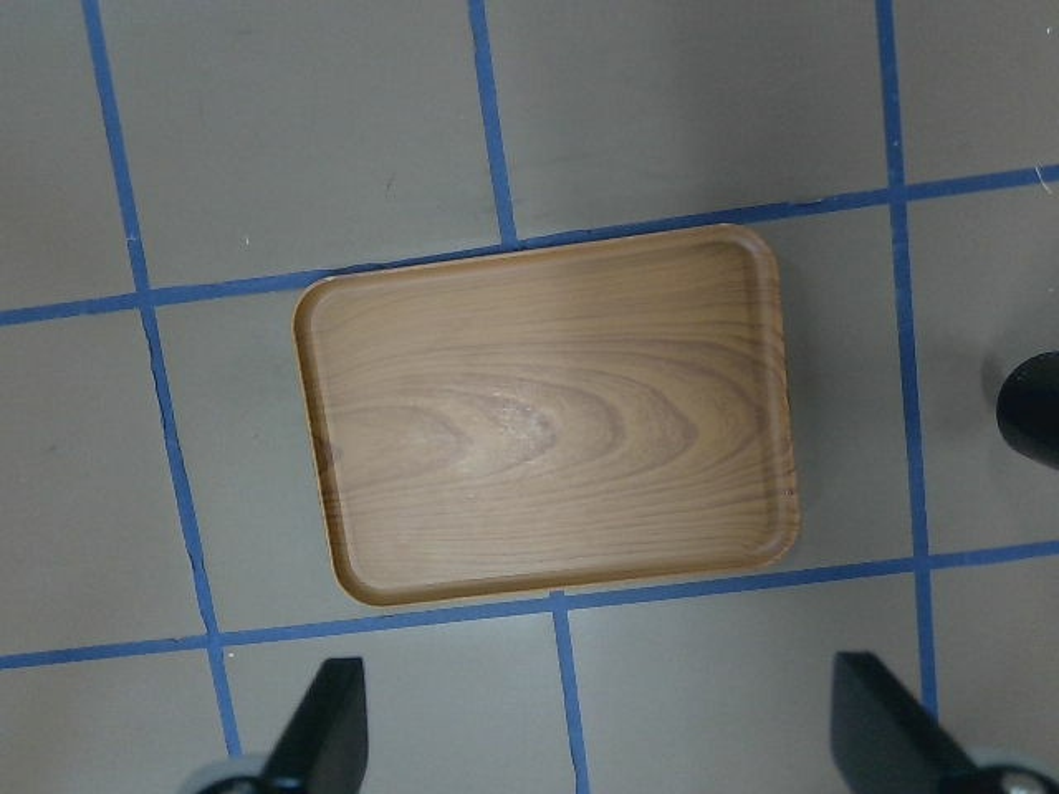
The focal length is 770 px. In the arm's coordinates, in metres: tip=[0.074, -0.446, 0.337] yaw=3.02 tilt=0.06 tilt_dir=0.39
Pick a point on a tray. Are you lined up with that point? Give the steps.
Tray: pixel (553, 417)
Going straight down, the gripper lands at: (580, 417)
Gap right in the image ≈ -0.017 m
Gap up in the image ≈ 0.000 m
Image right, in the arm's axes = (cos(yaw), sin(yaw)) = (cos(3.02), sin(3.02)) = (-0.993, 0.121)
Image up, in the arm's axes = (-sin(yaw), cos(yaw)) = (-0.121, -0.993)
Move = gap right × image right + gap up × image up = -0.017 × (-0.993, 0.121) + 0.000 × (-0.121, -0.993) = (0.017, -0.002) m
Goal = tip + move = (0.074, -0.446) + (0.017, -0.002) = (0.091, -0.448) m
Length of the move = √(0.017² + (-0.002)²) = 0.017 m
Lined up (within 0.02 m)? 0.017 < 0.02, so yes
